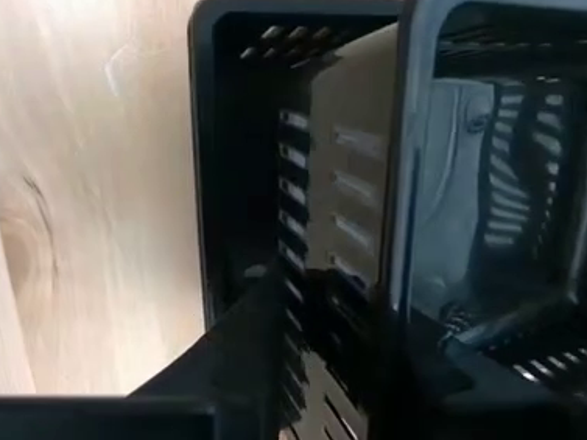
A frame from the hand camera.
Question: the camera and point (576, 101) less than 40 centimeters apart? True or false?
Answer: true

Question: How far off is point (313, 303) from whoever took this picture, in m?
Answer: 0.104 meters

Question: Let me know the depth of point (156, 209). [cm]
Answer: 17.4 centimeters

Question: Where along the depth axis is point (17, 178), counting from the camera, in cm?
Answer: 15.7 centimeters

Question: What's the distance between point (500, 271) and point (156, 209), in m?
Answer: 0.134 meters

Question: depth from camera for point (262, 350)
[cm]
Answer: 7.2 centimeters

